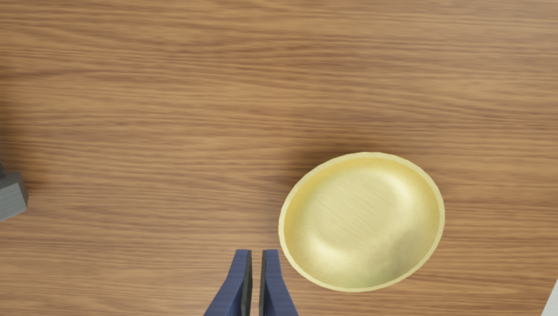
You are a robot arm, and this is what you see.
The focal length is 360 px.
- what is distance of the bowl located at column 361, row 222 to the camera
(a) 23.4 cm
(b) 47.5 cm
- a
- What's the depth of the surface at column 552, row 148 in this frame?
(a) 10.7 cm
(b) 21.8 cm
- b
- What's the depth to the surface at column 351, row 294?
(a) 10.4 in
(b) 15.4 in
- a
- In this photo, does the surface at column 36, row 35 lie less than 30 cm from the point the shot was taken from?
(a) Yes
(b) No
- a
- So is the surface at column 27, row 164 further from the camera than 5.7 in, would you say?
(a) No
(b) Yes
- b
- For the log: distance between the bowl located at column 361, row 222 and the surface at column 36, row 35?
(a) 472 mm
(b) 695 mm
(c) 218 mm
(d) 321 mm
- c
